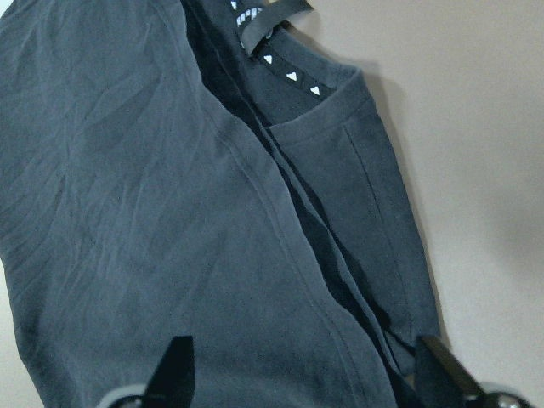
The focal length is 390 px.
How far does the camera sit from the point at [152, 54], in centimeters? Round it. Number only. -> 30
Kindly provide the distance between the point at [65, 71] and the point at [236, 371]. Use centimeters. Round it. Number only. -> 31
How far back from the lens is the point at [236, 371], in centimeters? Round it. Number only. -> 26
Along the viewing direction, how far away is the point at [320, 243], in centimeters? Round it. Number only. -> 23
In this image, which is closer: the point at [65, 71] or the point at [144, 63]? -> point at [144, 63]
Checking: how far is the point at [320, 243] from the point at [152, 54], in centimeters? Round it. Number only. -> 20
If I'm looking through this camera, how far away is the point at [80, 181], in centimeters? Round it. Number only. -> 35
